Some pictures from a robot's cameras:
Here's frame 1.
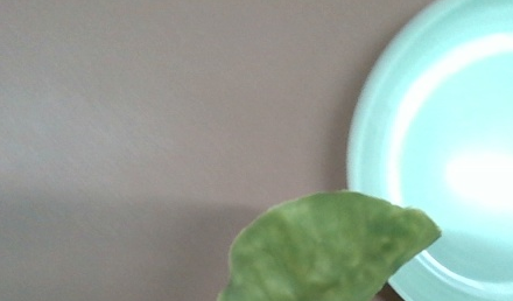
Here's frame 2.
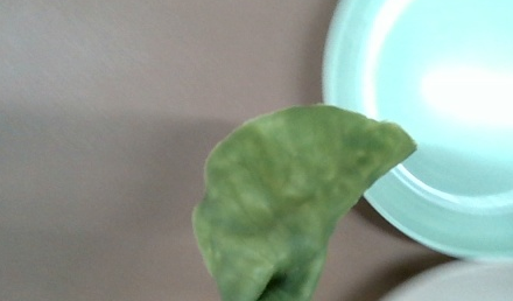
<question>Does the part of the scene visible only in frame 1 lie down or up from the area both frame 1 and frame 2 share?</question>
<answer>up</answer>
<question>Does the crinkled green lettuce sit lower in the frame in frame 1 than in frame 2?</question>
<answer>yes</answer>
